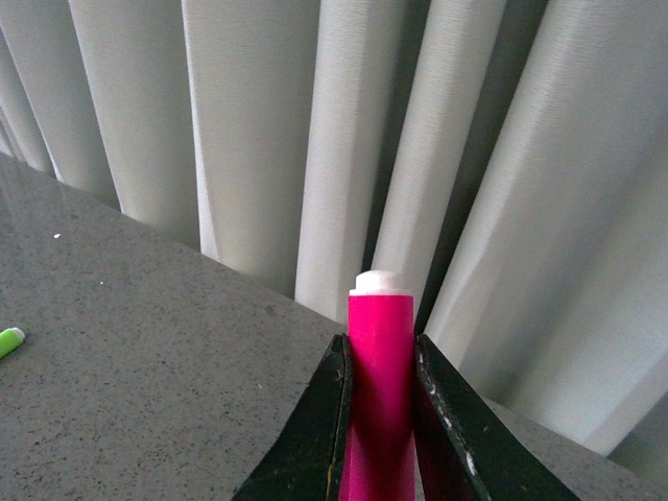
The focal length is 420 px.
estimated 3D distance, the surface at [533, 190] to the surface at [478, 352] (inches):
6.4
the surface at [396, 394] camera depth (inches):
3.3
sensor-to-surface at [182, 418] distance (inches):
12.0
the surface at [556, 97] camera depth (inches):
8.4
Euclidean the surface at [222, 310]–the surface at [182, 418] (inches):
4.6
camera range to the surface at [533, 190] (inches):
10.0
